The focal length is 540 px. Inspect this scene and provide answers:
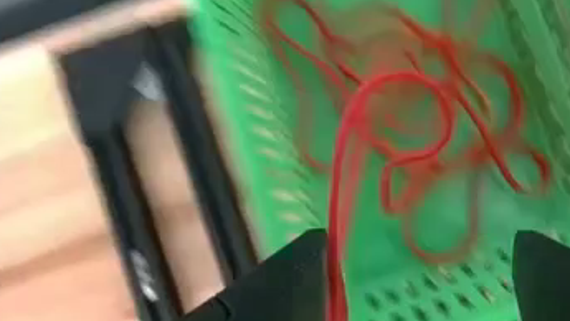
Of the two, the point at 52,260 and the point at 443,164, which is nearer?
the point at 443,164

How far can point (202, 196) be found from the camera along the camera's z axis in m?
0.344

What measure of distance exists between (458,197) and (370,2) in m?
0.083

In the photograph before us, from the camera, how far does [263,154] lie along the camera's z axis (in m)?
0.166

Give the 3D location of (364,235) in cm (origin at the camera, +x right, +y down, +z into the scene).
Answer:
(3.1, 2.9, 20.2)

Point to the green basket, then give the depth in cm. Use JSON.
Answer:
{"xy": [405, 111], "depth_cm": 20.2}

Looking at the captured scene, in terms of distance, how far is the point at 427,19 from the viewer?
0.668ft

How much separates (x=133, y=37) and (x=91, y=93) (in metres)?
0.043

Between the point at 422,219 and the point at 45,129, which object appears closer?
the point at 422,219

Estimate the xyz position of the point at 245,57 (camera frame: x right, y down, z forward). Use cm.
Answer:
(-1.2, -3.4, 18.2)

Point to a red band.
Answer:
(347, 186)

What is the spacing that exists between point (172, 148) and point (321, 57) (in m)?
0.174

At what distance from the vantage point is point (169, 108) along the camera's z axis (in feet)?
1.149

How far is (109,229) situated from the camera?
358 millimetres

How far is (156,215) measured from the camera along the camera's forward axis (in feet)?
1.165

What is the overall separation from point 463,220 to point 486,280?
31mm

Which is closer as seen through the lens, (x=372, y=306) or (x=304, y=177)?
(x=372, y=306)

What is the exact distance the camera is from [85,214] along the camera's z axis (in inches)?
14.33

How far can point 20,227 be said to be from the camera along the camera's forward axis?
14.68 inches
